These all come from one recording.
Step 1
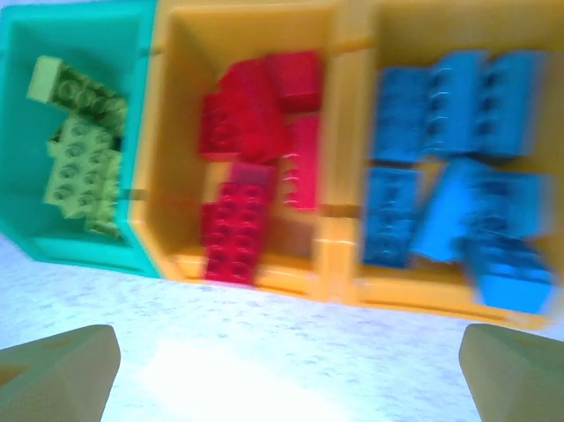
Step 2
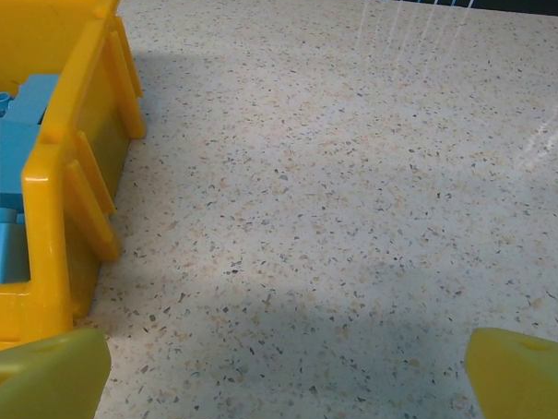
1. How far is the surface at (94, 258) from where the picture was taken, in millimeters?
167 mm
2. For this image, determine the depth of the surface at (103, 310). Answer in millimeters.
164 mm
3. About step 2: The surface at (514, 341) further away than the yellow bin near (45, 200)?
No
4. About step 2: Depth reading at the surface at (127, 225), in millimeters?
194 mm
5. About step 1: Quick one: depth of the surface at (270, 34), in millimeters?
214 mm
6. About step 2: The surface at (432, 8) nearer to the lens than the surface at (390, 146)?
No
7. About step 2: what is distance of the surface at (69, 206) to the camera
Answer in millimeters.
133 mm
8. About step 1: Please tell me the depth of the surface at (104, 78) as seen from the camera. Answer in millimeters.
288 mm
